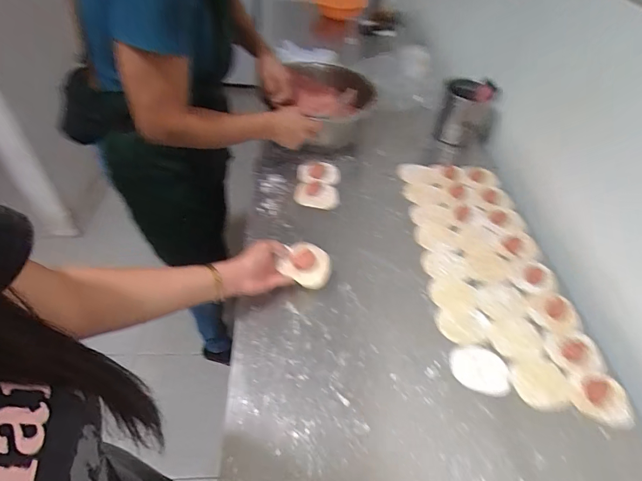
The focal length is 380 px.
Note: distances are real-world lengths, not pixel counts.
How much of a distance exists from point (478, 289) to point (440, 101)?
598 mm

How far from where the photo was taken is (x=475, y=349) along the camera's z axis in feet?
1.97

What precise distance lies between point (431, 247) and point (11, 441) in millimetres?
680

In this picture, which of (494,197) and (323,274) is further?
(494,197)

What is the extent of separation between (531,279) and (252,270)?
1.680 ft

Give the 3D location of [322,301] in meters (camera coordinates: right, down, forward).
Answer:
(0.002, 0.104, 0.643)

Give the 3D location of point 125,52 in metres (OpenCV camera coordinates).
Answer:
(-0.305, -0.294, 0.590)

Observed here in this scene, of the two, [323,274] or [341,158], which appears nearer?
[323,274]

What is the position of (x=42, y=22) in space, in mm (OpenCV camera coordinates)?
(-537, -419, 727)

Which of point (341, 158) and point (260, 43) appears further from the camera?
point (341, 158)

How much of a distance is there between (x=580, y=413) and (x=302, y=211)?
22.75 inches

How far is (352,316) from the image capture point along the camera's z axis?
24.83 inches

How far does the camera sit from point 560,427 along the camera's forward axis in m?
0.53

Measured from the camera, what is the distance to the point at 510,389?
556 mm

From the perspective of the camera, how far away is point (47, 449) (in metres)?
0.19

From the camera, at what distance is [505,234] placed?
2.515ft

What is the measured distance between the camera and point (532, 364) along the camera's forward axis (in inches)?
23.46

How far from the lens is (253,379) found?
1.792 feet

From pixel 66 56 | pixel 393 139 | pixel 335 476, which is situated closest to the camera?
pixel 335 476

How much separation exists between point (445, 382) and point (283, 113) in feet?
1.98

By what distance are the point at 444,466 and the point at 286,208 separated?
527 mm

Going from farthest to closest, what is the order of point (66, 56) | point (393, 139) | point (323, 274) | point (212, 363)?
point (212, 363)
point (393, 139)
point (66, 56)
point (323, 274)

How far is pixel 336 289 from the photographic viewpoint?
65.9 centimetres
